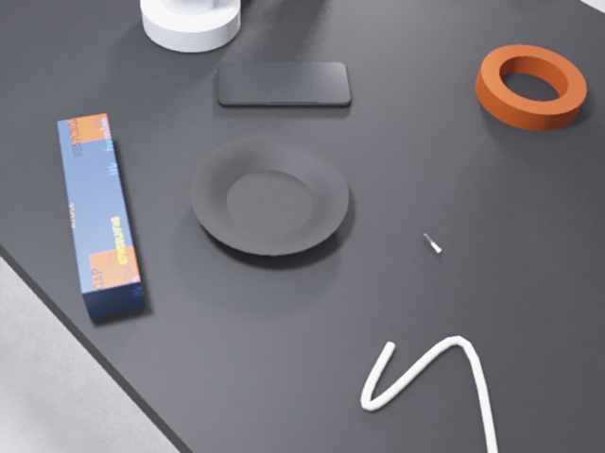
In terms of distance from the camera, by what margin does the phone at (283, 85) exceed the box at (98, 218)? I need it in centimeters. 16.6 centimeters
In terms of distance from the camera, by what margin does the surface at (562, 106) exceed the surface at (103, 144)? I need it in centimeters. 9.9 centimeters
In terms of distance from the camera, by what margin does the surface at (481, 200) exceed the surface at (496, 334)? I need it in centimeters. 9.2 centimeters
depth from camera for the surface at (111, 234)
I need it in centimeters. 58.0 centimeters
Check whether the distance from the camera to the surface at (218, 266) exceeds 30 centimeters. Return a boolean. True
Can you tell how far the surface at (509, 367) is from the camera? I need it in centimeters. 57.3 centimeters
